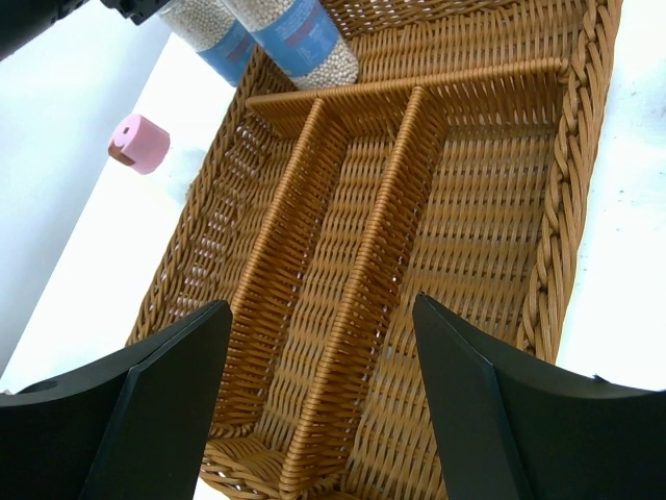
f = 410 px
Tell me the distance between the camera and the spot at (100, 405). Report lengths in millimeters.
About 68 mm.
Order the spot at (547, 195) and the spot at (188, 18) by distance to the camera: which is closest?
The spot at (547, 195).
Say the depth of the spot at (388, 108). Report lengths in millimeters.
About 295 mm.
